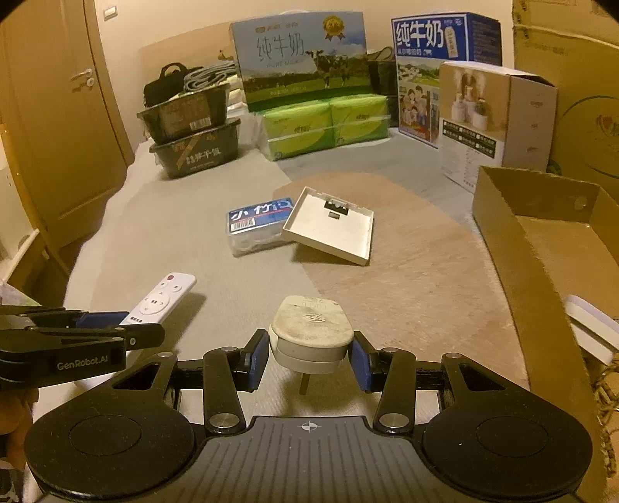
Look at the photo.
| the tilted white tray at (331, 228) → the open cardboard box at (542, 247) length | 24.8 cm |
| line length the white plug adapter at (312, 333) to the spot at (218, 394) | 6.5 cm |
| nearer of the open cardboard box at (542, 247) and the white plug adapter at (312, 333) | the white plug adapter |
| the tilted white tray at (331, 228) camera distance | 29.6 cm |
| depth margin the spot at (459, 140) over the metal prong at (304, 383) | 15.6 cm |
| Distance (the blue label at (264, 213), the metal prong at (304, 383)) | 19.2 cm |
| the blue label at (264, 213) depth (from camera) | 31.1 cm |
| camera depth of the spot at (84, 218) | 146.9 cm |
